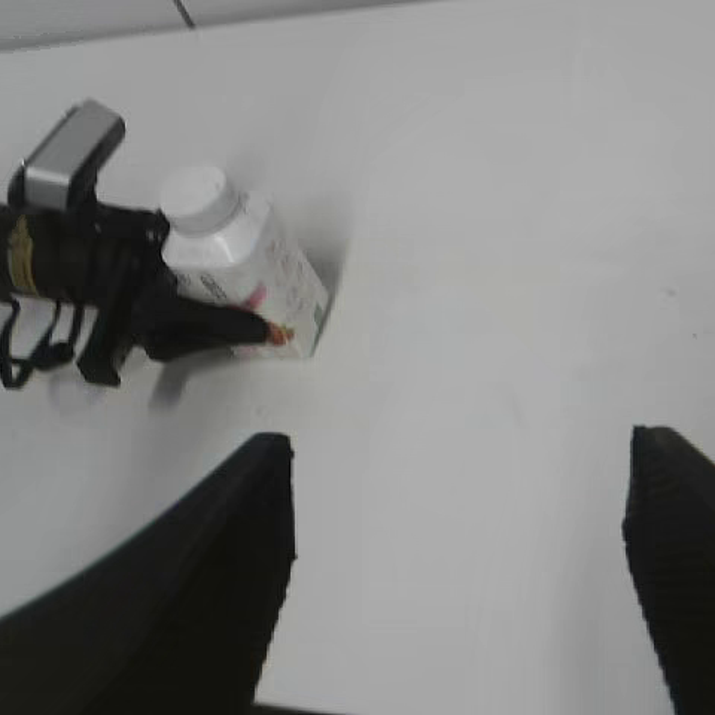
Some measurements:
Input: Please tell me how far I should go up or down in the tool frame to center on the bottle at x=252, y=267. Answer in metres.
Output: 0.063 down
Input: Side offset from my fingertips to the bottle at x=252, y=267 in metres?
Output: 0.111 left
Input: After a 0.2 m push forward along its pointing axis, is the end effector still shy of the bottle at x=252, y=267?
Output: yep
